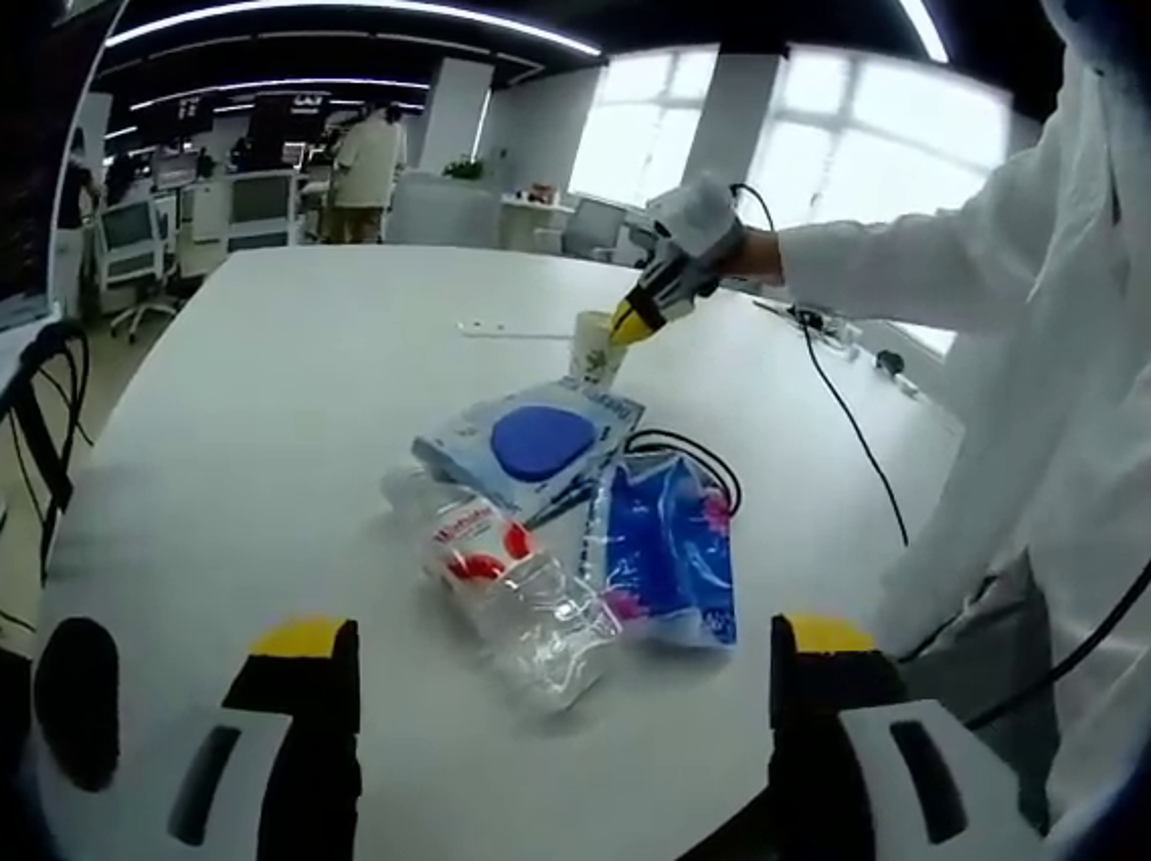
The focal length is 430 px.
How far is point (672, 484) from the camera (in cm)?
29.8
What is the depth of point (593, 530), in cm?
28.6
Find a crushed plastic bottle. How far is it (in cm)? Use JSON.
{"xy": [549, 633], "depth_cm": 19.4}
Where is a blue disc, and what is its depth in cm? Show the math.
Location: (537, 441)
Edge pixels: (490, 443), (591, 443)
Apparent size = 591 - 490 = 101 px
Real size ≈ 9.0 cm
Distance from the camera = focal length · real size / apparent size = 430 · 9.0 / 101 = 38.3 cm
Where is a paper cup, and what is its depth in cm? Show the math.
Location: (595, 360)
Edge pixels: (572, 346), (626, 353)
Apparent size = √((626 - 572)² + (353 - 346)²) = 54 px
Real size ≈ 6.0 cm
Distance from the camera = focal length · real size / apparent size = 430 · 6.0 / 54 = 47.8 cm
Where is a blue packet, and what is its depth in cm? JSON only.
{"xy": [658, 540], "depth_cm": 26.1}
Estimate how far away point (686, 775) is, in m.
0.167
